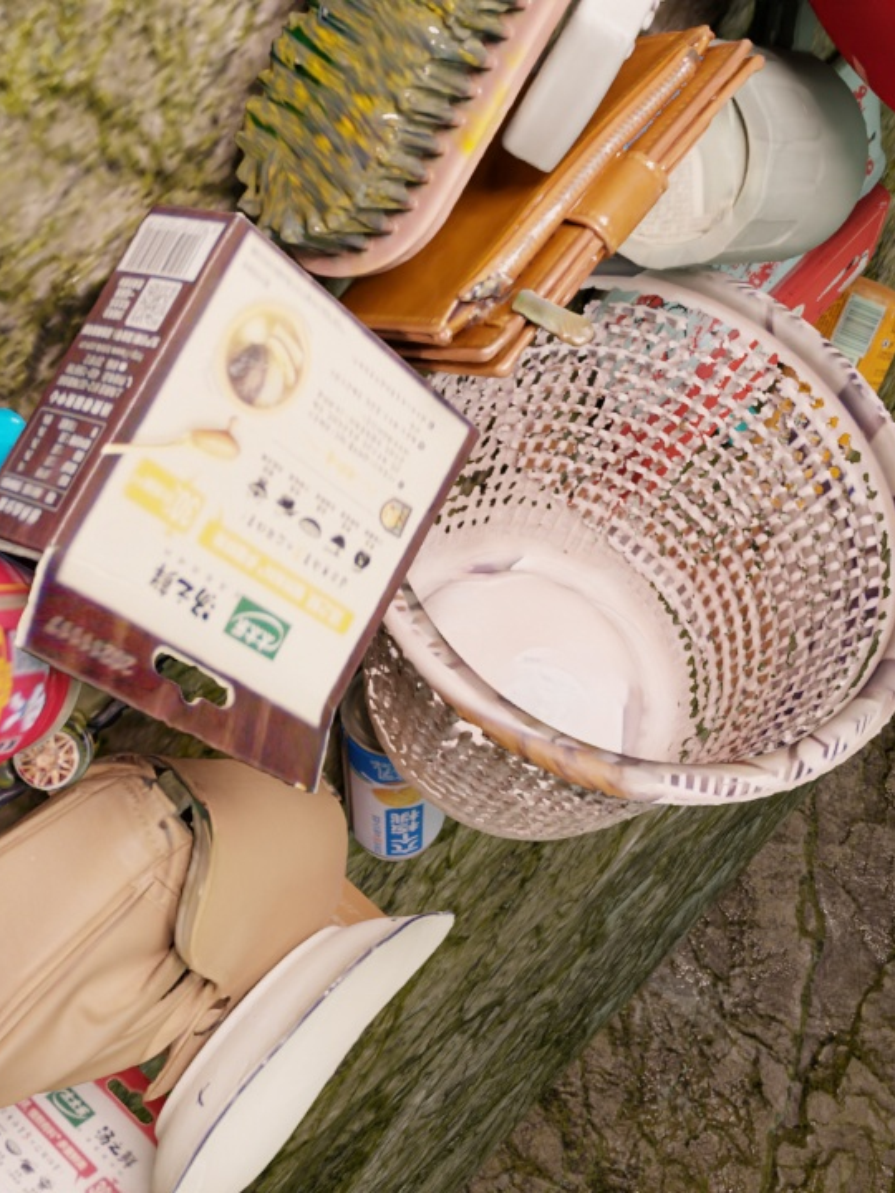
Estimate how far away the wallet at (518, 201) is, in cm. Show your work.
Edges: (411, 360), (744, 40)
Actual span ≈ 14.1 cm
Apparent span = √((744 - 411)² + (360 - 40)²) = 462 px
Focal length ≈ 1520 px
Distance from the camera = focal length · actual span / apparent span = 1520 · 14.1 / 462 = 46.4 cm
